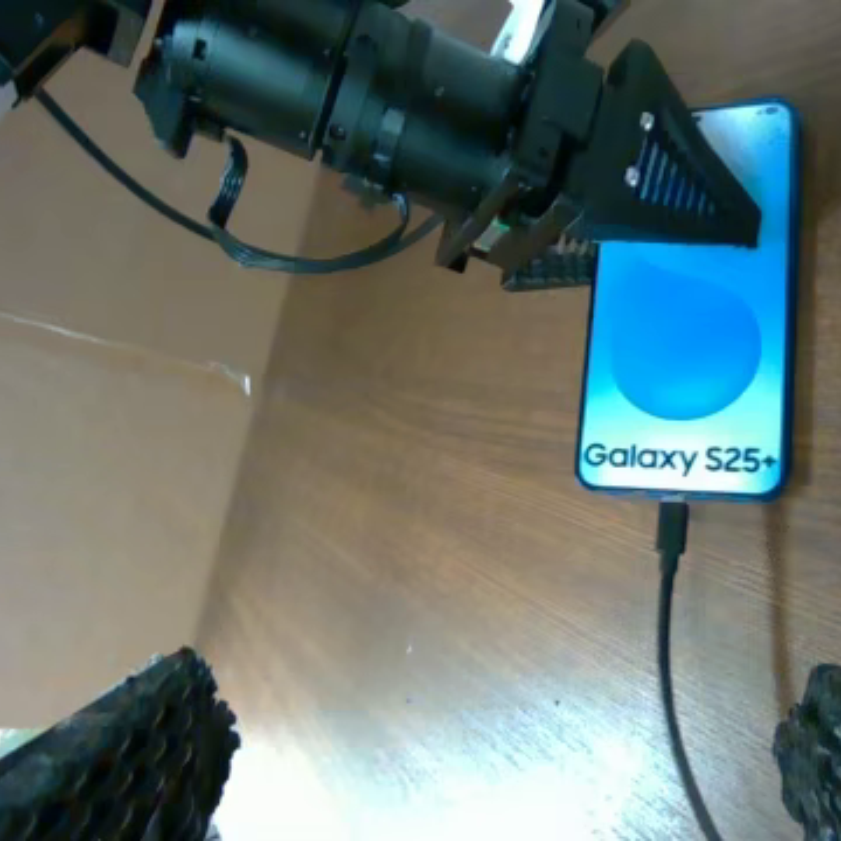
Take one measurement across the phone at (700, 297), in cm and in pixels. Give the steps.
Actual span ≈ 8.2 cm
Opposite edges: (593, 294), (794, 301)
Span in pixels = sqrt((794 - 593)^2 + (301 - 294)^2) = 201 px
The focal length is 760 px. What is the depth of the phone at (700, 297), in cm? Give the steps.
Depth = focal length * actual span / span in pixels = 760 * 8.2 / 201 = 31.0 cm
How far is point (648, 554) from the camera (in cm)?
31.4
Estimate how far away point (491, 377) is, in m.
0.450
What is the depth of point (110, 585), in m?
0.812
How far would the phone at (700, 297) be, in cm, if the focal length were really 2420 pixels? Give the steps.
Depth = focal length * actual span / span in pixels = 2420 * 8.2 / 201 = 98.7 cm
